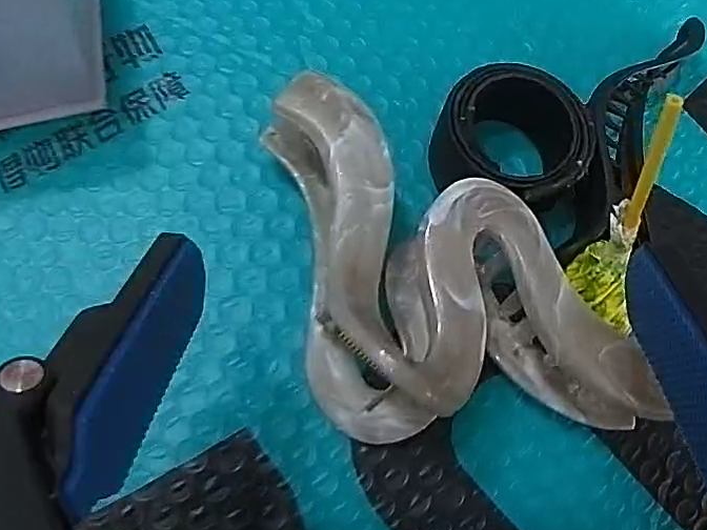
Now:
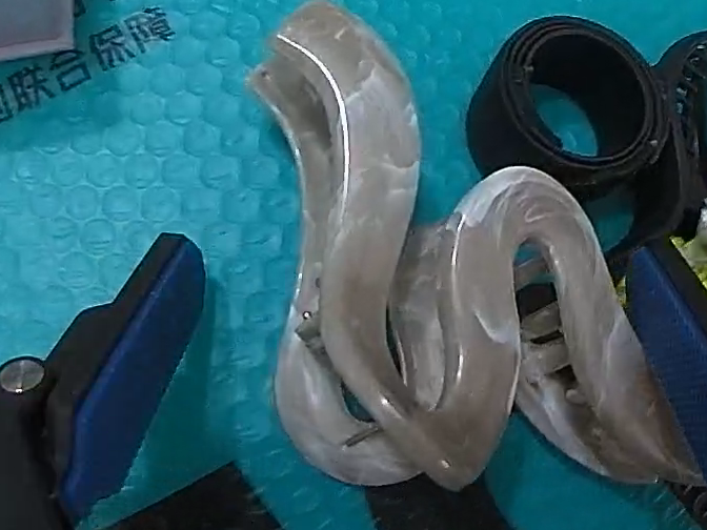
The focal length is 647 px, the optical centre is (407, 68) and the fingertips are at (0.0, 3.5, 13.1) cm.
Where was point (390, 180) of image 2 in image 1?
[372, 198]
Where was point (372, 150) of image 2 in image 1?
[357, 178]
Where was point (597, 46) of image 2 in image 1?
[532, 86]
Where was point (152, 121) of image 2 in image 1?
[174, 164]
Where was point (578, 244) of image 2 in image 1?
[523, 230]
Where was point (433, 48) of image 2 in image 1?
[403, 95]
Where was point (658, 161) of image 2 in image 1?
[585, 177]
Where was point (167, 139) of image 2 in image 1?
[187, 177]
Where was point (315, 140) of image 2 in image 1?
[317, 179]
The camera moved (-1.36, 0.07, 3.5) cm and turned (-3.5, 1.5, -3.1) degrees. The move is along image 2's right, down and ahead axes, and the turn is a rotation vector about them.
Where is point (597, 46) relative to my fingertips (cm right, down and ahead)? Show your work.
Match in image 1: (532, 86)
Lens distortion: small
With the camera's turn undone = (532, 86) rotated by (3.5, -1.5, 3.1) degrees = (514, 53)
Disparity in x = 514 - 597 = -83 px
Pixels from centre = 514 - 407 = 107 px
Depth = (focal length * move right - pixels from centre * move ahead) / disparity = (647 * (-1.36) - 107 * 3.5) / (-83) = (-879.92 - 374.5) / (-83) = -1254.42 / (-83) = 15.1 cm
Right of the camera ~ 4.6 cm
Down from the camera ~ -0.5 cm
From the fingertips = (right, down, depth) - fingertips = (4.6, -0.5, 15.1) - (0.0, 3.5, 13.1) = (4.6, -4.0, 2.0) cm
Between the fingers? no
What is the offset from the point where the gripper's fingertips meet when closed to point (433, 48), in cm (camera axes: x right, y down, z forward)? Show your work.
Match in image 1: (403, 95)
Lens distortion: small
With the camera's turn undone = (403, 95) rotated by (3.5, -1.5, 3.1) degrees = (386, 55)
Disparity in x = 386 - 433 = -47 px
Pixels from centre = 386 - 407 = -21 px
Depth = (focal length * move right - pixels from centre * move ahead) / disparity = (647 * (-1.36) - (-21) * 3.5) / (-47) = (-879.92 - (-73.5)) / (-47) = -806.42 / (-47) = 17.2 cm
Right of the camera = (x - centre x) * depth / focal length = (433 - 407) * 17.2 / 647 = 0.7 cm
Down from the camera = (y - centre y) * depth / focal length = (48 - 68) * 17.2 / 647 = -0.5 cm
From the fingertips = (right, down, depth) - fingertips = (0.7, -0.5, 17.2) - (0.0, 3.5, 13.1) = (0.7, -4.0, 4.1) cm
Between the fingers? no
